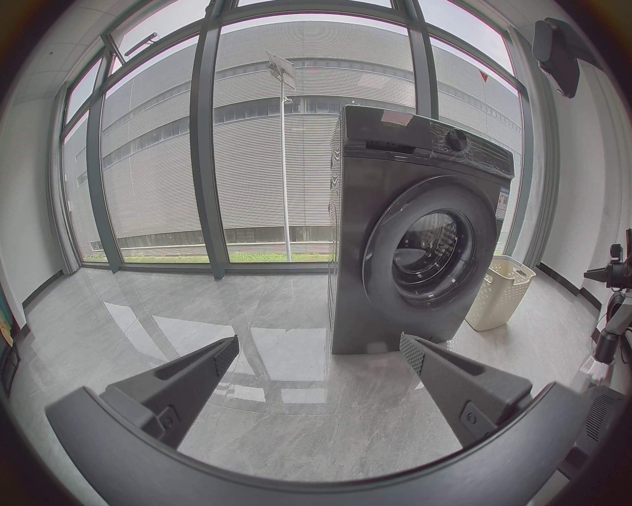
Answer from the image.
Depth check: which is nearer the camera, pixel (374, 267) or pixel (421, 146)? The nearer one is pixel (421, 146).
what depth is pixel (445, 182) at
No need to be exact. That's 36cm.
What's the distance from my viewpoint to pixel (406, 374)? No need to be exact. 54cm, roughly.
Looking at this photo, what's the depth of pixel (449, 323)? No need to be exact. 57cm from the camera.
Give the depth of pixel (369, 369) relative to the camera. No need to be exact. Roughly 58cm.
What's the z-distance of pixel (390, 310) from the camera? No need to be exact. Looks like 54cm.
